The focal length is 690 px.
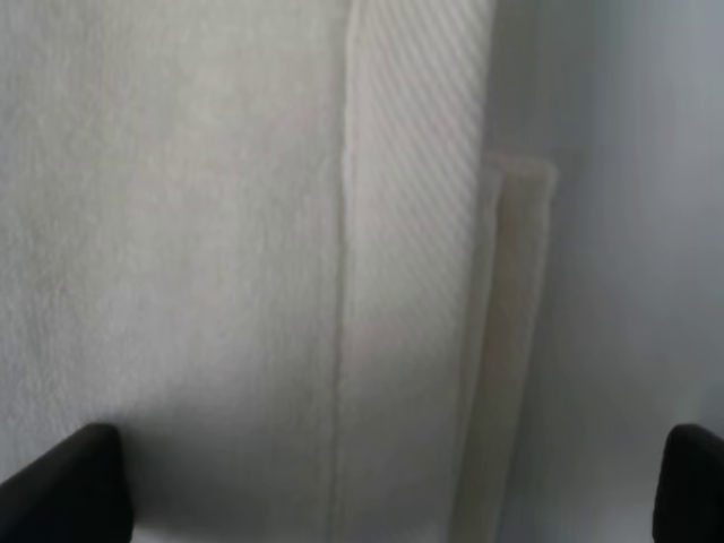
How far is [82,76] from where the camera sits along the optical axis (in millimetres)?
106

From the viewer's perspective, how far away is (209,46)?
104 mm

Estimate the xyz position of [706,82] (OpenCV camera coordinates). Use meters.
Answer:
(0.056, -0.031, 0.113)

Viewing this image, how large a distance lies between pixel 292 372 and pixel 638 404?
0.065 meters

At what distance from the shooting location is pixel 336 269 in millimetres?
111

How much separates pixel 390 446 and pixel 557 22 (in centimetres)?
7.5

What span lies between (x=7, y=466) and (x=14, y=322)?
0.091 ft

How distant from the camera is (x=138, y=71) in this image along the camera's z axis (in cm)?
10.5

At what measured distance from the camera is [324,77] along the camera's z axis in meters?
0.104

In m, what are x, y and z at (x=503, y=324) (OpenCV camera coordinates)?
(0.025, 0.009, 0.123)

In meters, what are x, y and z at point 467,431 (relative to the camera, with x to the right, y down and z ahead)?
(0.019, 0.030, 0.130)

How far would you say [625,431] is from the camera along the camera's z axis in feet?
0.428

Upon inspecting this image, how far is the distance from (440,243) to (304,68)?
0.112 feet

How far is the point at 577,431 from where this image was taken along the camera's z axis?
0.429ft

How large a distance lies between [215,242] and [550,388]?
0.066 metres

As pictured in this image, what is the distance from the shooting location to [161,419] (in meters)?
0.119

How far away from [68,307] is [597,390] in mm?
95

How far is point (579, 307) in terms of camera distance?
0.123 meters
